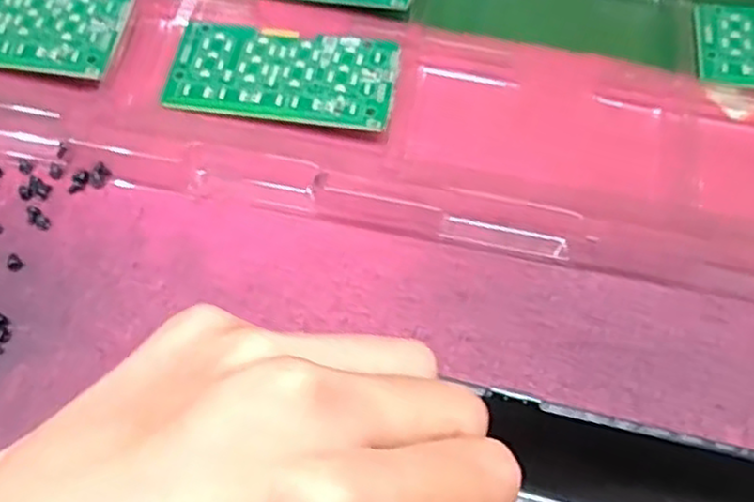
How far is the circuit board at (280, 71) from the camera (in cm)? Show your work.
Edge pixels: (172, 62), (395, 88)
Physical span ≈ 9.5 cm
Apparent span = sqrt((395 - 172)^2 + (88 - 62)^2) = 225 px
Focal length ≈ 720 px
Depth = focal length * physical span / apparent span = 720 * 9.5 / 225 = 30.4 cm
